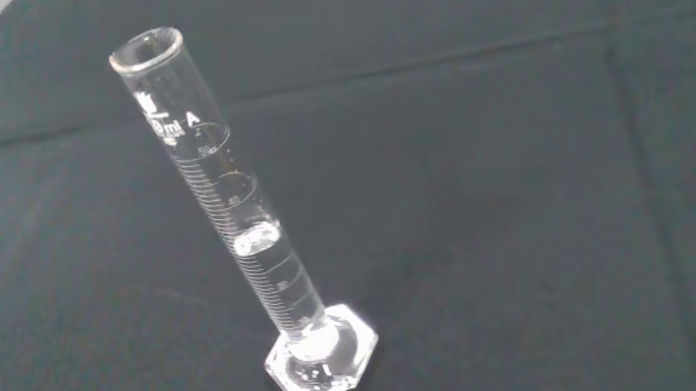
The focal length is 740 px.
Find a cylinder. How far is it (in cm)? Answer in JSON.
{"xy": [154, 64], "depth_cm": 26.4}
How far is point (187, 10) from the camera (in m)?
0.77
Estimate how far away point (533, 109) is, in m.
0.51
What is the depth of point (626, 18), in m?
0.55
